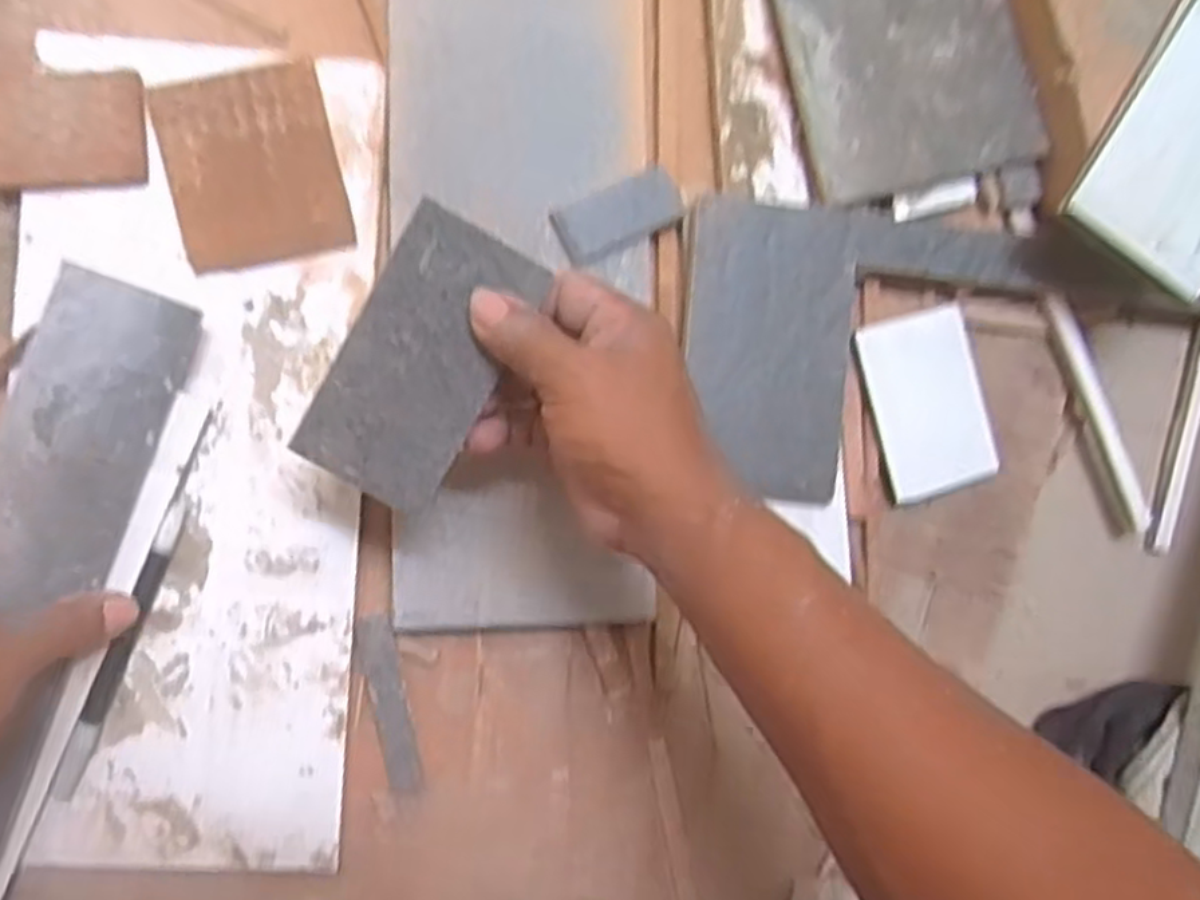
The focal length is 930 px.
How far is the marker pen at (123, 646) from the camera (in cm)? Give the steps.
Edge pixels: (186, 497), (59, 802)
Physical span across the line of sight ≈ 15.7 cm
Span in pixels = √((186 − 59)² + (802 − 497)²) = 330 px
Depth = focal length × physical span ÷ span in pixels = 930 × 15.7 ÷ 330 = 44.2 cm
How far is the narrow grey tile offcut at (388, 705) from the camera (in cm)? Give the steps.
Edge pixels: (368, 616), (405, 796)
Physical span across the line of sight ≈ 9.1 cm
Span in pixels = √((405 − 368)² + (796 − 616)²) = 184 px
Depth = focal length × physical span ÷ span in pixels = 930 × 9.1 ÷ 184 = 46.0 cm
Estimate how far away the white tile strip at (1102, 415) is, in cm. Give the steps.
Edge pixels: (1049, 293), (1142, 535)
Physical span across the line of sight ≈ 14.2 cm
Span in pixels = √((1142 − 1049)² + (535 − 293)²) = 259 px
Depth = focal length × physical span ÷ span in pixels = 930 × 14.2 ÷ 259 = 51.0 cm
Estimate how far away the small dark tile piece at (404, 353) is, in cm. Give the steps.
Edge pixels: (493, 235), (352, 484)
Physical span across the line of sight ≈ 12.0 cm
Span in pixels = √((493 − 352)² + (484 − 235)²) = 286 px
Depth = focal length × physical span ÷ span in pixels = 930 × 12.0 ÷ 286 = 39.0 cm
